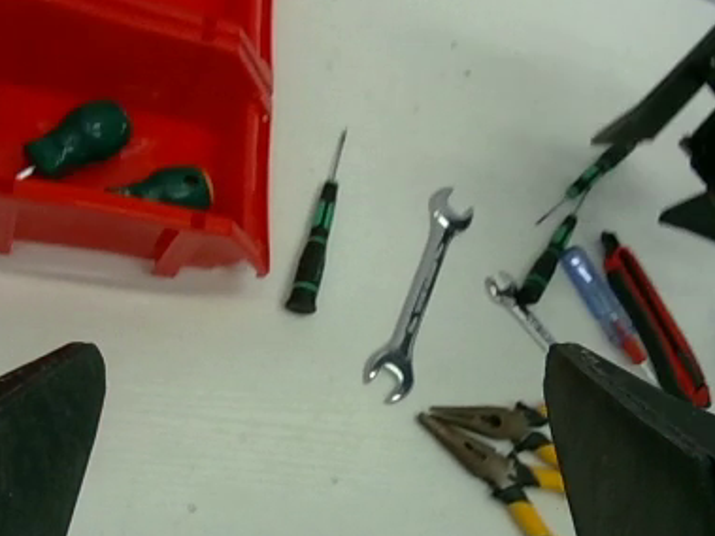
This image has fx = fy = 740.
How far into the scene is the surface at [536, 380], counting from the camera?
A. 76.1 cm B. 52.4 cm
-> B
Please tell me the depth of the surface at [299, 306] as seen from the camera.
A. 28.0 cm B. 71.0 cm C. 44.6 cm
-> C
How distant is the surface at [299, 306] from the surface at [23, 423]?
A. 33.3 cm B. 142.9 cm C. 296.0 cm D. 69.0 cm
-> A
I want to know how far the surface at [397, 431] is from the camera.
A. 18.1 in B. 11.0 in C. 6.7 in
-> A
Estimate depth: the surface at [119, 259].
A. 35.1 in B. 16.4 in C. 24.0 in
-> B
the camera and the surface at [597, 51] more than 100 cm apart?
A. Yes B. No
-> B
